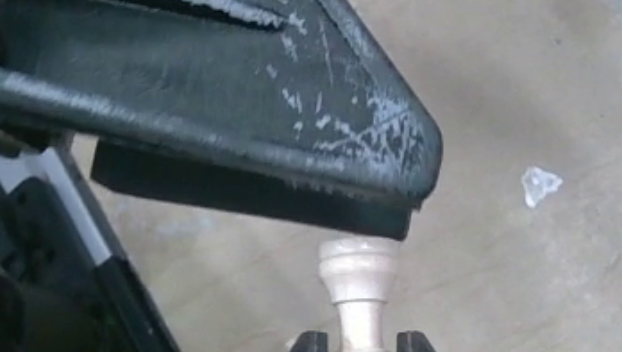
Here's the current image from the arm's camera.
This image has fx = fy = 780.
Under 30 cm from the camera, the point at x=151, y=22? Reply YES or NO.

YES.

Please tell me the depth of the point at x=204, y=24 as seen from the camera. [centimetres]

12.9 cm.

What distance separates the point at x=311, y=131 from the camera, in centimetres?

12.6 cm.

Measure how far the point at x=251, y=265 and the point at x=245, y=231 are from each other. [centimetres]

1.8 cm.

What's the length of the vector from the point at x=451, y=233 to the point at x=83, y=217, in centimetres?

19.8 cm.

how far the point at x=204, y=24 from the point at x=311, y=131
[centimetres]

2.4 cm.

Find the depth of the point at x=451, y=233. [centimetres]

33.6 cm.

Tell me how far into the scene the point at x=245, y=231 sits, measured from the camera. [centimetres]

38.1 cm.

